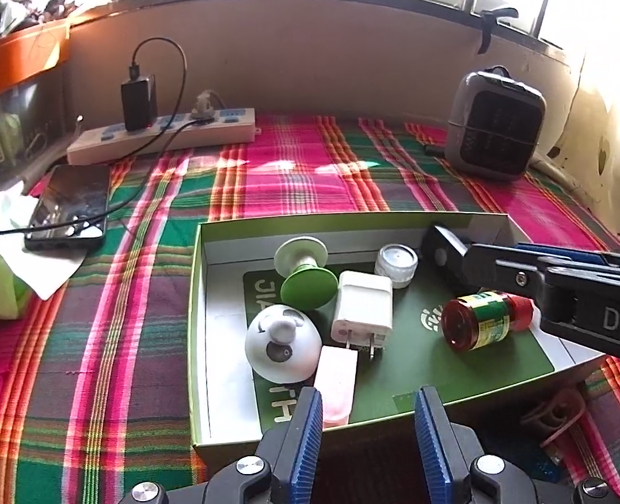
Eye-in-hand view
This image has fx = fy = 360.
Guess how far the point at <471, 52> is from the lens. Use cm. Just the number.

48.4

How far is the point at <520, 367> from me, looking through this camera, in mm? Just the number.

183

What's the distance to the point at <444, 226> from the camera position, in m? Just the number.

0.251

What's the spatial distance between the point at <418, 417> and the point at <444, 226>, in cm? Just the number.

18.0

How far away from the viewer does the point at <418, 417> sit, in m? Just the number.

0.100

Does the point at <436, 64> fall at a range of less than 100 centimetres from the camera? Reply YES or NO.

YES

